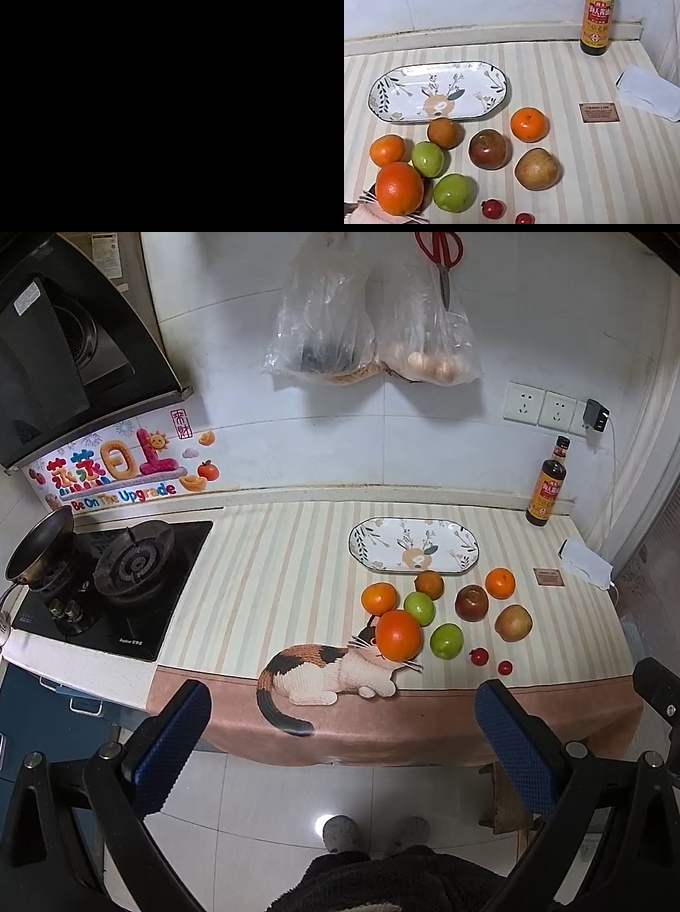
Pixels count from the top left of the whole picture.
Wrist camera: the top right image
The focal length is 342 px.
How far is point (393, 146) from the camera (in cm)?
56.6
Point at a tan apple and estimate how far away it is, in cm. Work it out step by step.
Pixel: (538, 169)
Edge pixels: (523, 155), (554, 186)
Apparent span = √((554 − 523)² + (186 − 155)²) = 44 px
True span ≈ 6.9 cm
Distance from the camera = focal length × true span ÷ apparent span = 342 × 6.9 ÷ 44 = 53.6 cm
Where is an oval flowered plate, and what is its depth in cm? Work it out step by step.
Pixel: (384, 96)
Edge pixels: (368, 96), (508, 89)
Apparent span = √((508 − 368)² + (96 − 89)²) = 140 px
True span ≈ 28.6 cm
Distance from the camera = focal length × true span ÷ apparent span = 342 × 28.6 ÷ 140 = 69.9 cm
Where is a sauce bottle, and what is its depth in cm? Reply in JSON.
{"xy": [600, 5], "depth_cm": 63.2}
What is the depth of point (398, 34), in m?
0.772
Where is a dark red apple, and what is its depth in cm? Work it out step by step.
Pixel: (489, 150)
Edge pixels: (468, 147), (511, 152)
Apparent span = √((511 − 468)² + (152 − 147)²) = 43 px
True span ≈ 7.1 cm
Distance from the camera = focal length × true span ÷ apparent span = 342 × 7.1 ÷ 43 = 56.5 cm
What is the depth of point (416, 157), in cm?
55.6
